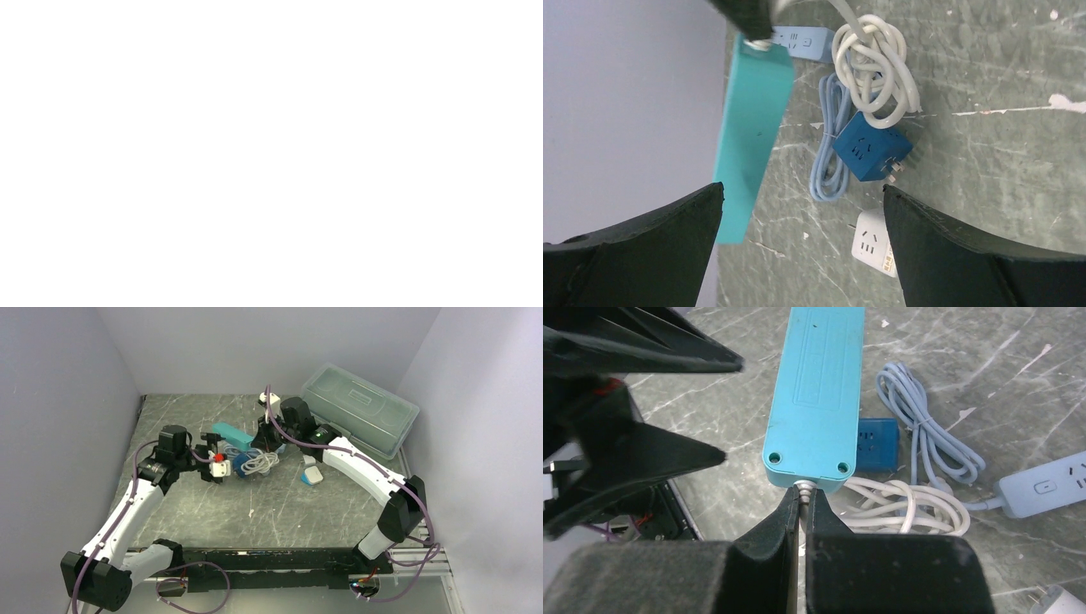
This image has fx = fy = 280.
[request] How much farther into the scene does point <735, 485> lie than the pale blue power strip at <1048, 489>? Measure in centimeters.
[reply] Close to 15.7 cm.
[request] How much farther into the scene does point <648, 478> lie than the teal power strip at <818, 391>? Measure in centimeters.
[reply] Close to 3.5 cm.
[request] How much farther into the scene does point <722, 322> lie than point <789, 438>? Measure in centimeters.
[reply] Close to 36.8 cm.
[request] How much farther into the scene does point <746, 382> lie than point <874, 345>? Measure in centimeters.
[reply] Close to 6.4 cm.
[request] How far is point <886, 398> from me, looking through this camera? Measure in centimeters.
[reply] 38.9 cm.
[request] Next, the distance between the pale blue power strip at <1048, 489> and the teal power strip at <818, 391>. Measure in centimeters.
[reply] I'd say 28.4 cm.
